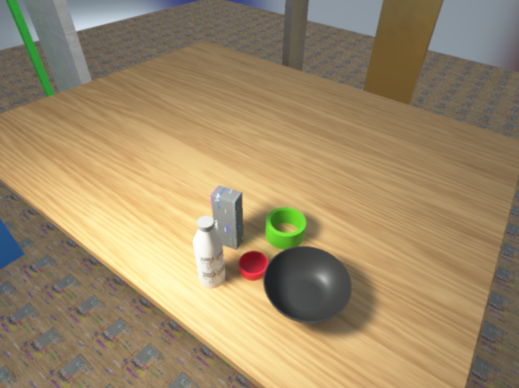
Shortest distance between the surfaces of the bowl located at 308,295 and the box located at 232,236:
103 mm
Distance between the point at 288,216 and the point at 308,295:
214 mm
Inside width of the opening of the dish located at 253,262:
58 mm
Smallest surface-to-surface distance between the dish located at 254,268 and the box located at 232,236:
34 mm
